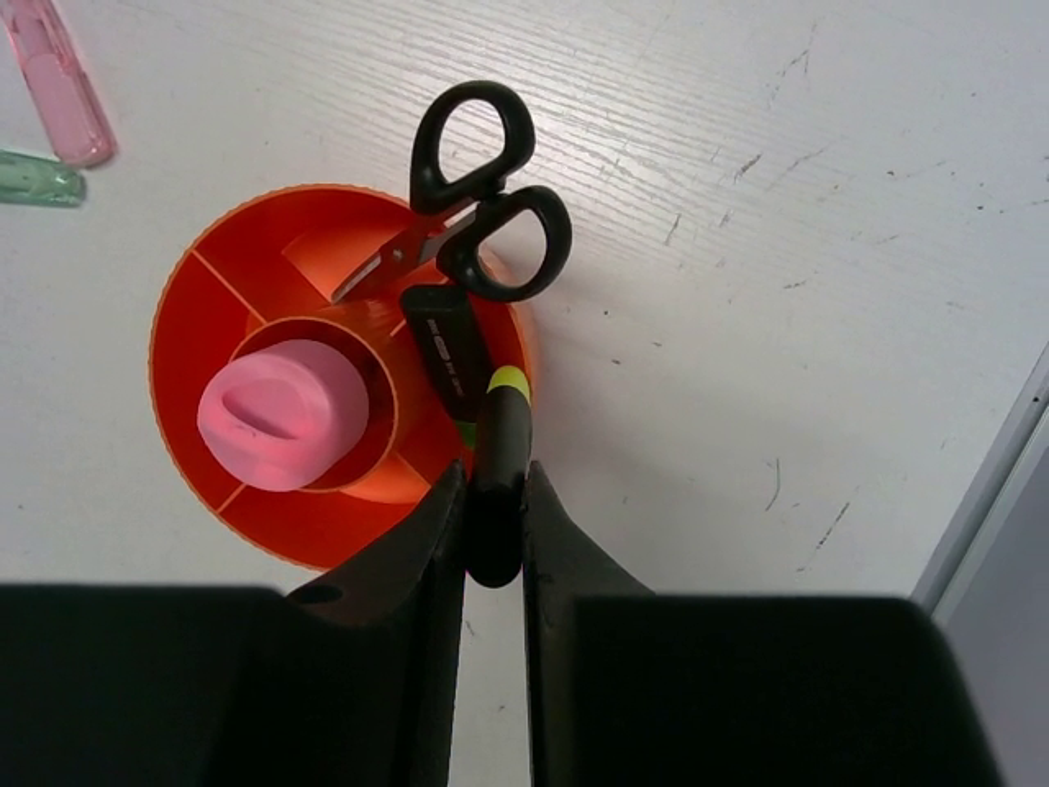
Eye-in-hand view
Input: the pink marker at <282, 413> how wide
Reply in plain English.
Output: I'd estimate 4.7 centimetres.
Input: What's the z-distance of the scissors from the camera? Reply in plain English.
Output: The scissors sits about 19.9 centimetres away.
